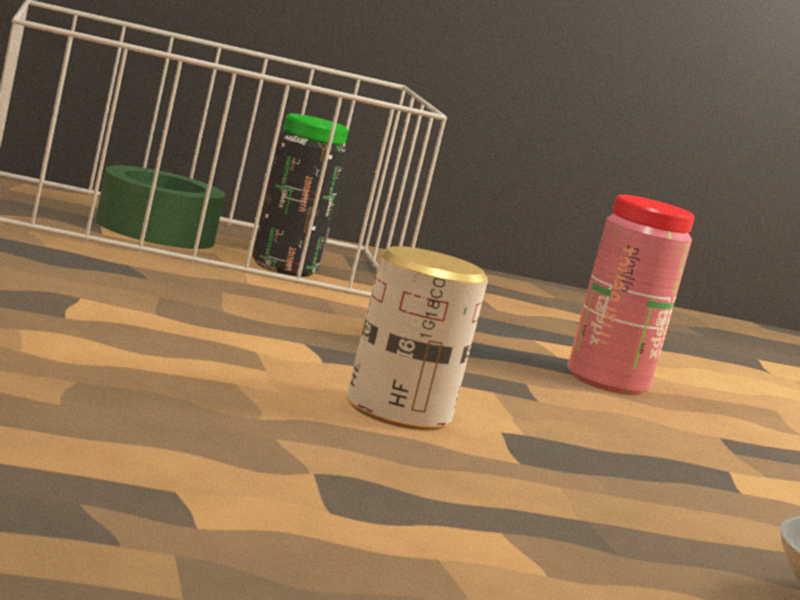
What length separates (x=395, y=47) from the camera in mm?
1788

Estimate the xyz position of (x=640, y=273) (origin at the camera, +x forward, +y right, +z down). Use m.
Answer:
(1.413, 0.192, -0.021)

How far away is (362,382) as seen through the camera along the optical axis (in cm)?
118.6

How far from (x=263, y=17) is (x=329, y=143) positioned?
10.80 inches

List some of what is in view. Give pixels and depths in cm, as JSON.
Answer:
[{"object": "can", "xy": [416, 338], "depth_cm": 116.5}]

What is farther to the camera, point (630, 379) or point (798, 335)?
point (798, 335)

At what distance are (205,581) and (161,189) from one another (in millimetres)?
787

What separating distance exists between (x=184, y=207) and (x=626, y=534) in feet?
2.12

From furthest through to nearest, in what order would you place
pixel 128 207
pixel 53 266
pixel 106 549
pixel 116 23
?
pixel 116 23 > pixel 128 207 > pixel 53 266 > pixel 106 549

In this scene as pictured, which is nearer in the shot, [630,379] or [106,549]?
[106,549]

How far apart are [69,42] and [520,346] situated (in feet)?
1.51

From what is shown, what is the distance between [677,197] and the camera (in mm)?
1892

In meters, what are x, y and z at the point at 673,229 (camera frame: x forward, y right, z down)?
(1.411, 0.218, -0.056)

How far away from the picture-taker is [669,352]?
1662 millimetres

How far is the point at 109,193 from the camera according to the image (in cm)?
159.1

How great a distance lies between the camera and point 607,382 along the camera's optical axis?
1.43m

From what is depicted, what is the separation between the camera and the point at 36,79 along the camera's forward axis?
1.72 meters

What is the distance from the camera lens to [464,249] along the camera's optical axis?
6.090 ft
